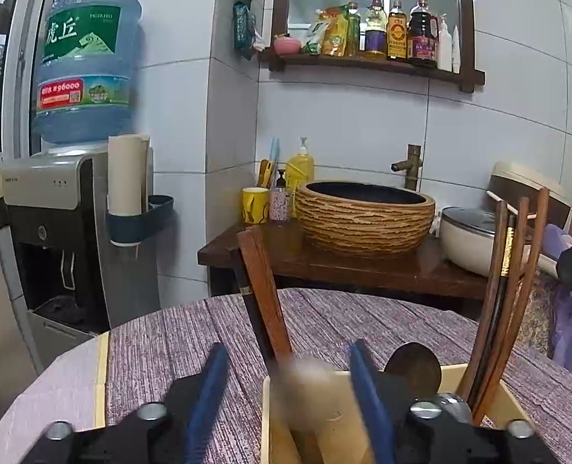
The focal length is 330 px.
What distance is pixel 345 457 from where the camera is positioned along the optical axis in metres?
0.180

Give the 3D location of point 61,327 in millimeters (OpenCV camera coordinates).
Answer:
(-572, 228, 674)

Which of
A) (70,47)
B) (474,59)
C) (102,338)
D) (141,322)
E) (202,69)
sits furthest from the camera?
(474,59)

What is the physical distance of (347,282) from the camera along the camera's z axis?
720 millimetres

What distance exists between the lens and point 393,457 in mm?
58

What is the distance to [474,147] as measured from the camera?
0.996 metres

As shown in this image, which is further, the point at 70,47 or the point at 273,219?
the point at 273,219

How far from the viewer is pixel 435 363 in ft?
0.516

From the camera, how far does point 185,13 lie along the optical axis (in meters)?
0.691

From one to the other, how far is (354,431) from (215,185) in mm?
774

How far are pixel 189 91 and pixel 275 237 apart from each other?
17.81 inches

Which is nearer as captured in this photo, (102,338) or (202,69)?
(102,338)

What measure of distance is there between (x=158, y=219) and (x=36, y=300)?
447 mm

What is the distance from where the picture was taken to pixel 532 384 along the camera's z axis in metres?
0.332

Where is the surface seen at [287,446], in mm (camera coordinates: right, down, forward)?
(0, 119, 156)

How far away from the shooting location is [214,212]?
875mm

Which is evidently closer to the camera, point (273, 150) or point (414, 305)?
point (414, 305)

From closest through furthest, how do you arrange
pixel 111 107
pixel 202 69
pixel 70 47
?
pixel 70 47
pixel 111 107
pixel 202 69

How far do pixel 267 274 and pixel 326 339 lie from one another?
327mm

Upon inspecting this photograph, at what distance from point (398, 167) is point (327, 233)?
359 millimetres

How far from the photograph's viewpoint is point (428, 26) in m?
0.831

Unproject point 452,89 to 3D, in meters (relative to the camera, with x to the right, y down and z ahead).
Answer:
(0.564, -0.506, 0.962)

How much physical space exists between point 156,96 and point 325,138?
0.577 meters
